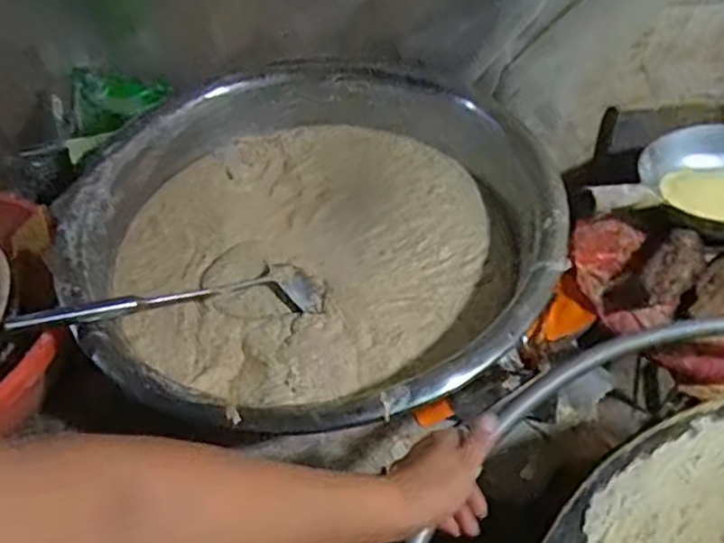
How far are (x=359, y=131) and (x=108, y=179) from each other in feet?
1.311

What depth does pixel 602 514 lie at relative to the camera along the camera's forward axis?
52.1cm

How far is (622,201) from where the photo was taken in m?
0.814

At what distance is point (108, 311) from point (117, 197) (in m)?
0.205

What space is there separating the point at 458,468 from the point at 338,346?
0.940ft

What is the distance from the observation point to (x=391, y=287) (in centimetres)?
83.6

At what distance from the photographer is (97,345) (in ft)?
2.324

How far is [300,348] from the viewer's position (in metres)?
0.769

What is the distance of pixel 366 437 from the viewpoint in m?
0.799

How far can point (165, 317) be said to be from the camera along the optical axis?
80.9 centimetres

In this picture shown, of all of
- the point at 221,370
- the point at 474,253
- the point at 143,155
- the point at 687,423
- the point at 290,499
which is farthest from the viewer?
the point at 143,155

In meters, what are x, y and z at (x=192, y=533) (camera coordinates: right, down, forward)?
(-0.089, 0.138, 0.353)

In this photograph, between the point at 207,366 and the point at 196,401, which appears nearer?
the point at 196,401

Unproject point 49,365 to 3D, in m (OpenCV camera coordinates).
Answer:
(-0.349, 0.105, 0.746)

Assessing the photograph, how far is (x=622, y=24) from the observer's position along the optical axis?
3.031 feet

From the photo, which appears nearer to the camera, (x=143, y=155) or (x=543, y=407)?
(x=543, y=407)

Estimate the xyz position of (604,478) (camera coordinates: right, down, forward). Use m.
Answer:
(0.196, 0.168, 0.541)

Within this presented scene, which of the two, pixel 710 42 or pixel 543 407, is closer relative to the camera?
pixel 543 407

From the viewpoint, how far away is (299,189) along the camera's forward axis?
0.943 meters

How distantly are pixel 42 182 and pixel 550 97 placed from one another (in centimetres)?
80.1

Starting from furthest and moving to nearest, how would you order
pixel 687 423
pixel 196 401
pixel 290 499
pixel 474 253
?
pixel 474 253
pixel 196 401
pixel 687 423
pixel 290 499

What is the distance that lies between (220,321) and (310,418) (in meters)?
0.214

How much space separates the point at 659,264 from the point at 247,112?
611 mm
